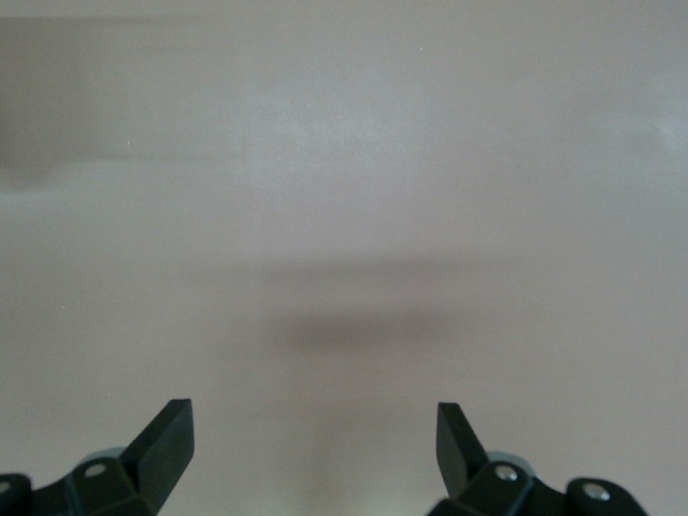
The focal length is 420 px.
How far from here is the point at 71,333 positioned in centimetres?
57.6

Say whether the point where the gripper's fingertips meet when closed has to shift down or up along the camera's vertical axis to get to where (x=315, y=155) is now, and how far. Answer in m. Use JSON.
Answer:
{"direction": "up", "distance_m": 0.197}

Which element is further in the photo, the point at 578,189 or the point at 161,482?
the point at 578,189

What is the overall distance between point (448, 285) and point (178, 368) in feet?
1.304

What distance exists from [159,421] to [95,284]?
52.2 cm

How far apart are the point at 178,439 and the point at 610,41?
2.159ft

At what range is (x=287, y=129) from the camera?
54.3 cm

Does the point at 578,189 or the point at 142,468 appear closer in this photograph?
the point at 142,468

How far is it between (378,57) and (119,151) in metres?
0.359

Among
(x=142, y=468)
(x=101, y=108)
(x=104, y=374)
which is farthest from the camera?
(x=104, y=374)

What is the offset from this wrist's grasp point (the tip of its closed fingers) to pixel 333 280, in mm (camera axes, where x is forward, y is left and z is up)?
(409, 7, 32)

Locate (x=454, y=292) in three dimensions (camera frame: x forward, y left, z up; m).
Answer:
(0.580, -0.150, -0.046)

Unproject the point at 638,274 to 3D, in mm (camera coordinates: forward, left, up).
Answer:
(582, -411, -21)

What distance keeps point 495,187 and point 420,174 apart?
0.337ft

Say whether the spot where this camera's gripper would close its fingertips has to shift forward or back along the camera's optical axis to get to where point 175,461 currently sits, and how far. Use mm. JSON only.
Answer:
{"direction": "back", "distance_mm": 29}

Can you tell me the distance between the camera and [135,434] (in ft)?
1.970

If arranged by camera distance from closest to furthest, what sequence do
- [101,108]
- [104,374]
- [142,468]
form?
[142,468] → [101,108] → [104,374]

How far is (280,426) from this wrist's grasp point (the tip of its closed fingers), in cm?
48.4

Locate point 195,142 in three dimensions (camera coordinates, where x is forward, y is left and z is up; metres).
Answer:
(0.543, 0.199, 0.154)

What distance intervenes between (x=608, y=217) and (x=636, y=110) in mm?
145

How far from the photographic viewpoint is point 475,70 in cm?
53.7

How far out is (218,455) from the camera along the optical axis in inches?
23.94

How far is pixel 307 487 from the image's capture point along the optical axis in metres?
0.619

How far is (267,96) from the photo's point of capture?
0.536 m

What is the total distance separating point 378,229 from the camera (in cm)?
56.4

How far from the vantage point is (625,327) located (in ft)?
1.944
